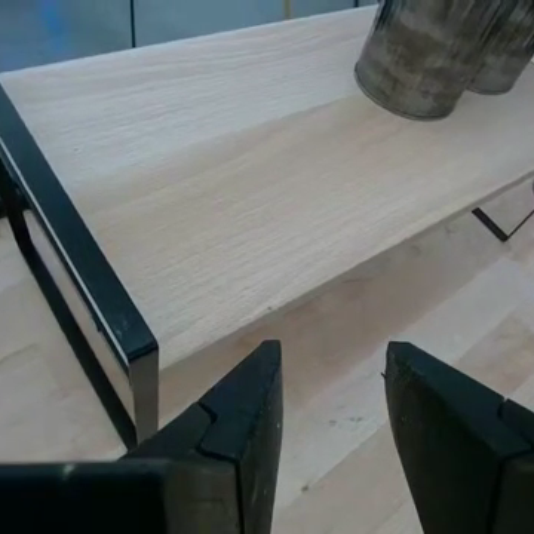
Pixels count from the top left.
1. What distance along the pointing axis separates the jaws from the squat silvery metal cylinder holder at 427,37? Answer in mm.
around 210mm
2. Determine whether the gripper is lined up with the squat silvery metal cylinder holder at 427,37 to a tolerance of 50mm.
no
